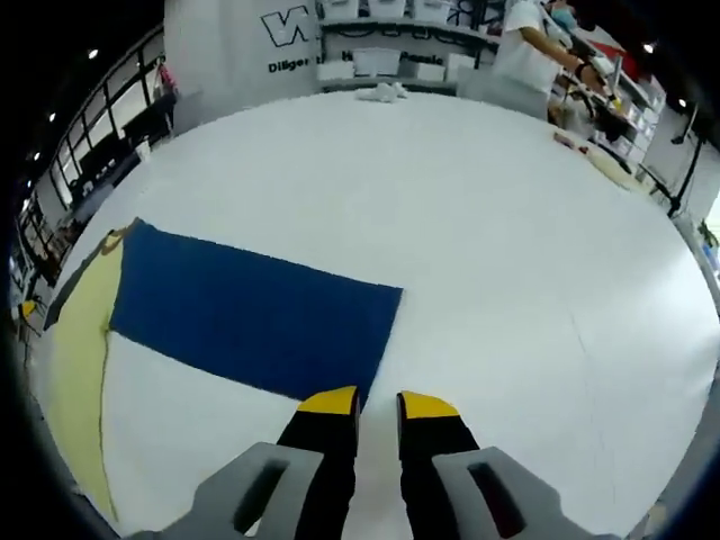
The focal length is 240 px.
Please report the distance between the lens and the surface at (244, 158). Use centimeters. Reply in plain English.
=> Its depth is about 32.3 cm.
Which is more close to camera, the surface at (363, 451) or the surface at (269, 114)? Reply in plain English.
=> The closer one is the surface at (363, 451).
Pick the farther one: the surface at (339, 253) or the surface at (379, 124). Reply in plain English.
=> The surface at (379, 124) is further.
